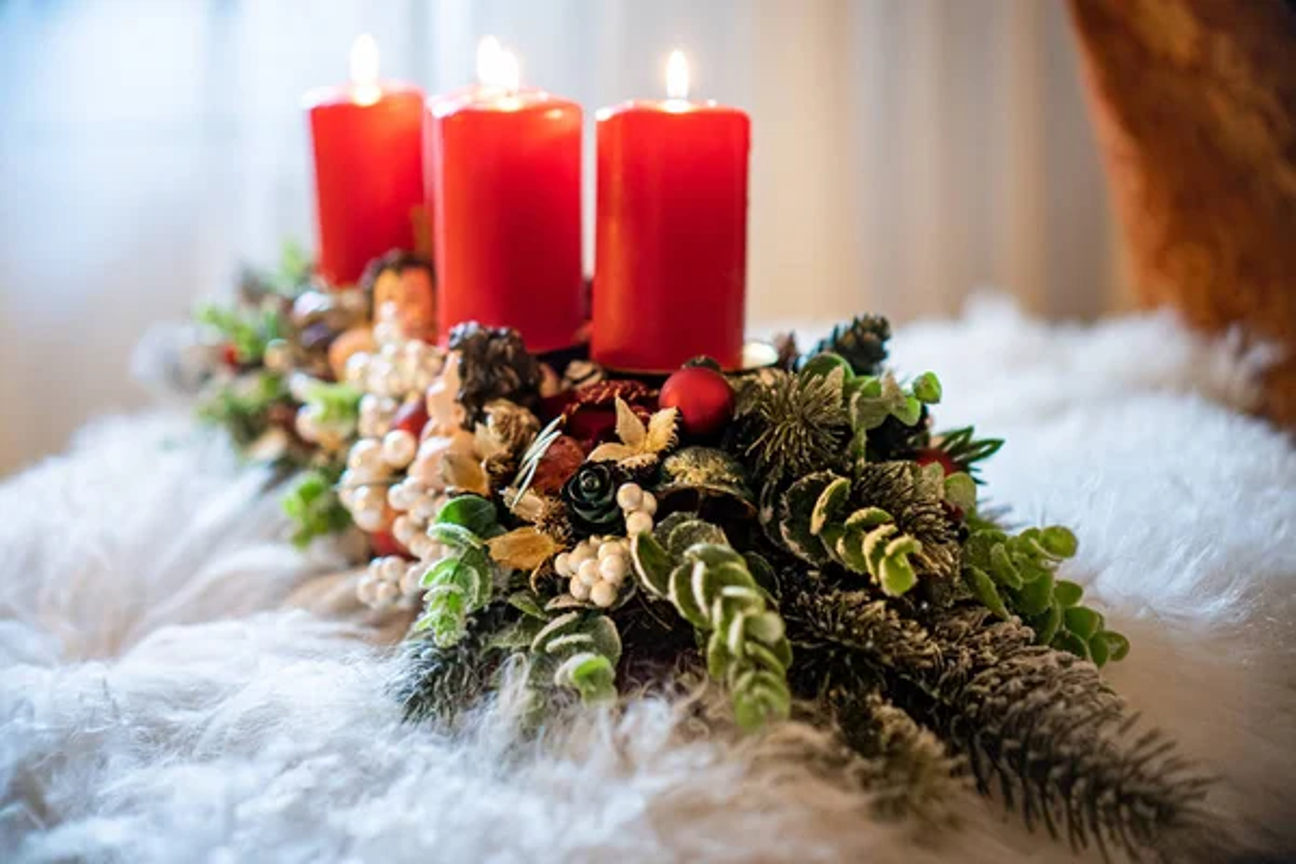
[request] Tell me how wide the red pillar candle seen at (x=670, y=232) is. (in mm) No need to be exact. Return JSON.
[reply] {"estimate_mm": 62}
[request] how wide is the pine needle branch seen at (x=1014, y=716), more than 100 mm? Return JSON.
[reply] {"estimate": false}
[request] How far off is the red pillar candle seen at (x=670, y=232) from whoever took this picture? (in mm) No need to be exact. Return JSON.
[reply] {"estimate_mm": 724}
